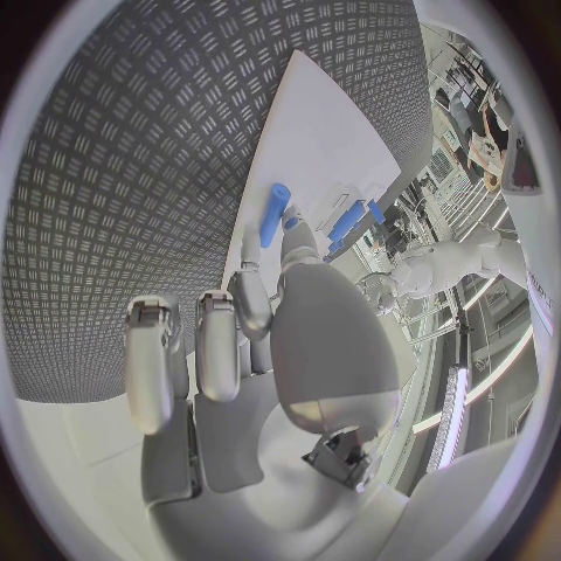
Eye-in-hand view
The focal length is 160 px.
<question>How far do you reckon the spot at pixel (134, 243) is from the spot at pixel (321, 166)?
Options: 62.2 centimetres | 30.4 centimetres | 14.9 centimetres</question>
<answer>14.9 centimetres</answer>
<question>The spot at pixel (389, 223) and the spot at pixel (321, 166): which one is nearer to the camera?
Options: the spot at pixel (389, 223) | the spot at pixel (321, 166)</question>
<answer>the spot at pixel (321, 166)</answer>
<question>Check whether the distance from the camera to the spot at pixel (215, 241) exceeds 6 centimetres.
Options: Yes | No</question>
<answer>Yes</answer>
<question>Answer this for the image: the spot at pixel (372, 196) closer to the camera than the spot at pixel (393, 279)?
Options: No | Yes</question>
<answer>Yes</answer>
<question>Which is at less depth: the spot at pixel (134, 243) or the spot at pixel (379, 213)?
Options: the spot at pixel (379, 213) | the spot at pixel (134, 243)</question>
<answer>the spot at pixel (134, 243)</answer>
